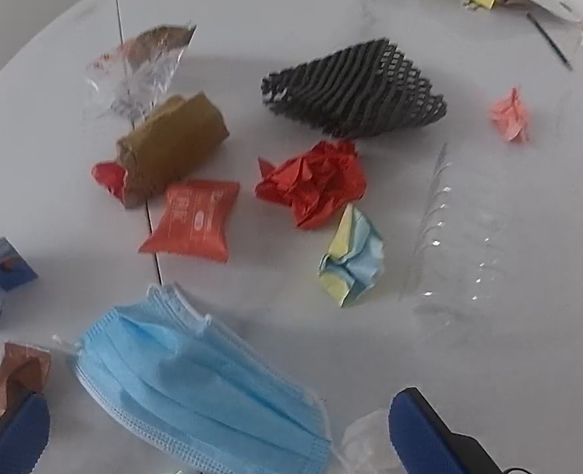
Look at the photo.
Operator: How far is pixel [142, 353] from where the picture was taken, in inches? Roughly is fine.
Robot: around 7 in
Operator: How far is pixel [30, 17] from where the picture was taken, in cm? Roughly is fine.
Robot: around 86 cm
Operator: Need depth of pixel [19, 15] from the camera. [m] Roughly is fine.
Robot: around 0.84 m
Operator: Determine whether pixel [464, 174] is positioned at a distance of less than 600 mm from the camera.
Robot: yes
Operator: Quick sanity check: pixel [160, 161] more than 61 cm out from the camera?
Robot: no
